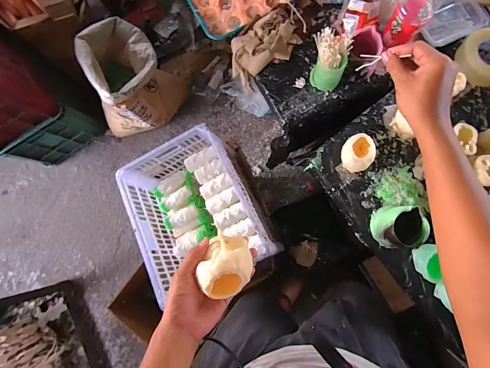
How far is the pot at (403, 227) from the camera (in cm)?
62.1
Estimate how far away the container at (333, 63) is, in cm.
68.7
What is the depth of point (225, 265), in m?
0.400
